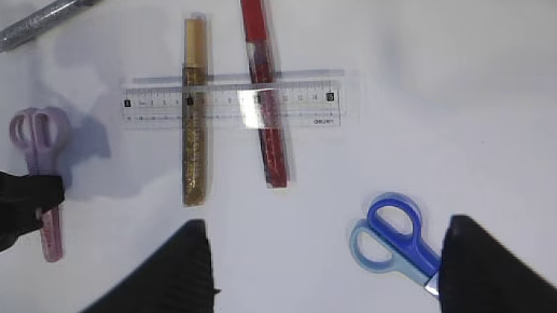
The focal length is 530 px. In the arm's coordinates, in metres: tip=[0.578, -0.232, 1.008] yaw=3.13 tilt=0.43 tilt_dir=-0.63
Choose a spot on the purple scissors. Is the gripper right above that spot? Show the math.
Purple scissors: at (39, 131)
Where the gripper would land: (438, 102)
Error right in the image ≈ -0.311 m
Error up in the image ≈ -0.039 m
Image right, in the arm's axes = (cos(yaw), sin(yaw)) = (cos(3.13), sin(3.13)) = (-1.000, 0.012)
Image up, in the arm's axes = (-sin(yaw), cos(yaw)) = (-0.012, -1.000)
Move = error right * image right + error up * image up = -0.311 * (-1.000, 0.012) + (-0.039) * (-0.012, -1.000) = (0.311, 0.035) m
New position = tip + move = (0.578, -0.232) + (0.311, 0.035) = (0.889, -0.197) m
Length of the move = sqrt(0.311^2 + 0.035^2) = 0.313 m
Lined up (within 0.02 m)? 0.313 >= 0.02, so no
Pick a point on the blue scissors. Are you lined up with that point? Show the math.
Blue scissors: at (413, 259)
Where the gripper would land: (438, 102)
Error right in the image ≈ -0.010 m
Error up in the image ≈ -0.098 m
Image right, in the arm's axes = (cos(yaw), sin(yaw)) = (cos(3.13), sin(3.13)) = (-1.000, 0.012)
Image up, in the arm's axes = (-sin(yaw), cos(yaw)) = (-0.012, -1.000)
Move = error right * image right + error up * image up = -0.010 * (-1.000, 0.012) + (-0.098) * (-0.012, -1.000) = (0.011, 0.098) m
New position = tip + move = (0.578, -0.232) + (0.011, 0.098) = (0.589, -0.134) m
Length of the move = sqrt(0.011^2 + 0.098^2) = 0.099 m
Lined up (within 0.02 m)? 0.099 >= 0.02, so no
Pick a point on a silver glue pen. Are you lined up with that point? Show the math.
Silver glue pen: at (80, 0)
Where the gripper would land: (438, 102)
Error right in the image ≈ -0.256 m
Error up in the image ≈ 0.061 m
Image right, in the arm's axes = (cos(yaw), sin(yaw)) = (cos(3.13), sin(3.13)) = (-1.000, 0.012)
Image up, in the arm's axes = (-sin(yaw), cos(yaw)) = (-0.012, -1.000)
Move = error right * image right + error up * image up = -0.256 * (-1.000, 0.012) + 0.061 * (-0.012, -1.000) = (0.255, -0.064) m
New position = tip + move = (0.578, -0.232) + (0.255, -0.064) = (0.833, -0.296) m
Length of the move = sqrt(0.255^2 + (-0.064)^2) = 0.263 m
Lined up (within 0.02 m)? 0.263 >= 0.02, so no
